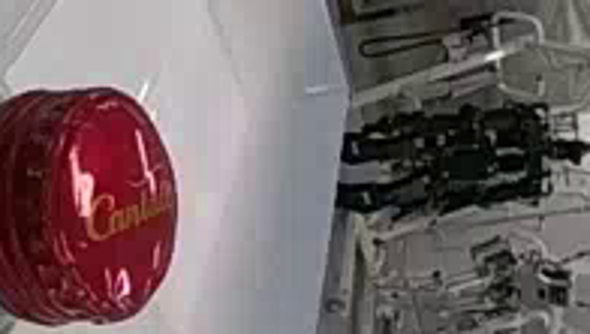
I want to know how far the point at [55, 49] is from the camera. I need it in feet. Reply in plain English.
The scene depth at the point at [55, 49] is 1.0ft.

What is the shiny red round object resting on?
A pale, smooth surface

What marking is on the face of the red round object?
Gold-coloured lettering

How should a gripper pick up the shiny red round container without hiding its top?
Grip it by its sides

